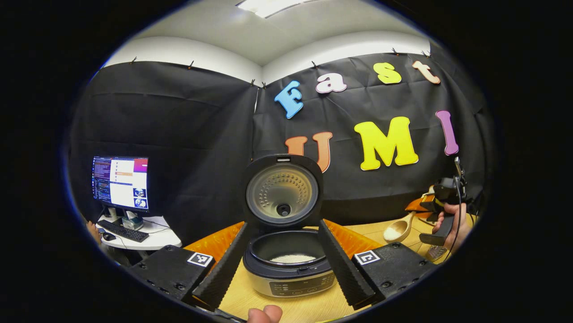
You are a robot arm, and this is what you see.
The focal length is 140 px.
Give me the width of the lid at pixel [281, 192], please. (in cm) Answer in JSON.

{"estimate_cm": 20.9}

